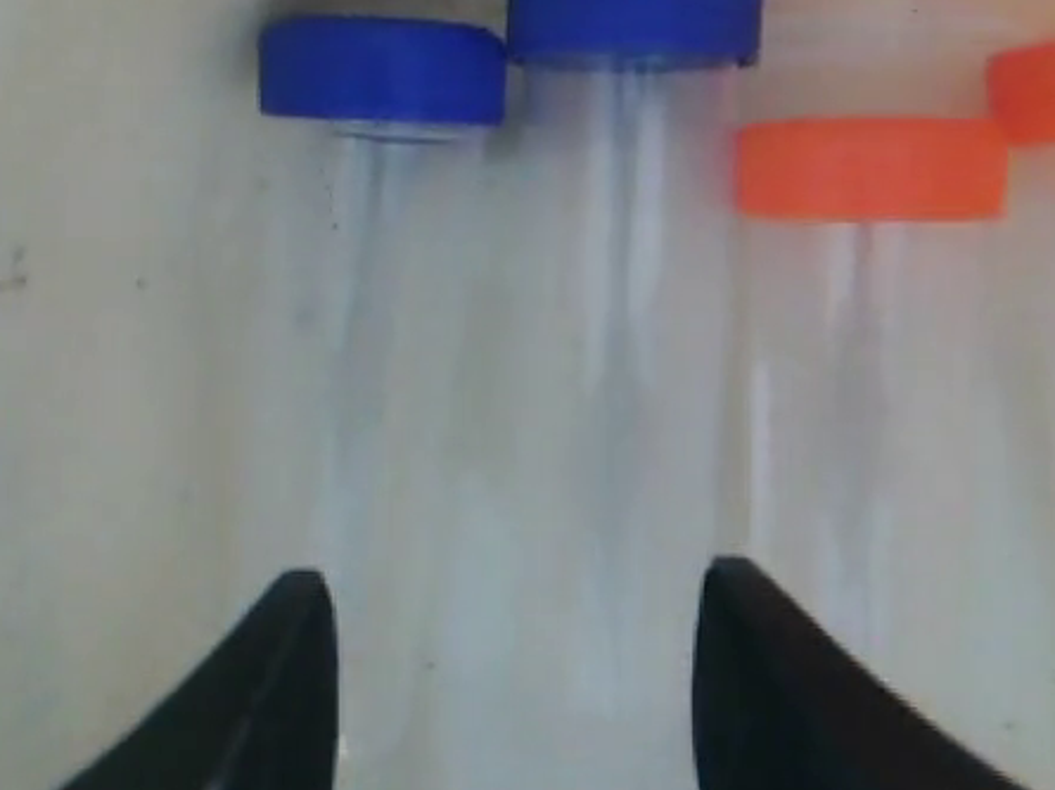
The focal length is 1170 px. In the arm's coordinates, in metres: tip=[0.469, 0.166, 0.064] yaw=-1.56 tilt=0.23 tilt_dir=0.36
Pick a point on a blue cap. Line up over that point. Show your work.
Blue cap: pixel (380, 69)
Spot straight below the gripper: (537, 488)
Offset right in the image ≈ -0.020 m
Offset up in the image ≈ 0.061 m
Image right, in the arm's axes = (cos(yaw), sin(yaw)) = (cos(-1.56), sin(-1.56)) = (0.011, -1.000)
Image up, in the arm's axes = (-sin(yaw), cos(yaw)) = (1.000, 0.011)
Move = offset right · image right + offset up · image up = -0.020 · (0.011, -1.000) + 0.061 · (1.000, 0.011) = (0.061, 0.021) m
New position = tip + move = (0.469, 0.166) + (0.061, 0.021) = (0.530, 0.187) m
Length of the move = √(0.061² + 0.021²) = 0.065 m
Lined up already (within 0.02 m)? 0.065 ≥ 0.02, so no
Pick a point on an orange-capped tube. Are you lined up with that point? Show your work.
Orange-capped tube: pixel (842, 169)
Spot straight below the gripper: (537, 488)
Offset right in the image ≈ 0.042 m
Offset up in the image ≈ 0.051 m
Image right, in the arm's axes = (cos(yaw), sin(yaw)) = (cos(-1.56), sin(-1.56)) = (0.011, -1.000)
Image up, in the arm's axes = (-sin(yaw), cos(yaw)) = (1.000, 0.011)
Move = offset right · image right + offset up · image up = 0.042 · (0.011, -1.000) + 0.051 · (1.000, 0.011) = (0.051, -0.041) m
New position = tip + move = (0.469, 0.166) + (0.051, -0.041) = (0.520, 0.125) m
Length of the move = √(0.051² + (-0.041)²) = 0.065 m
Lined up (within 0.02 m)? 0.065 ≥ 0.02, so no
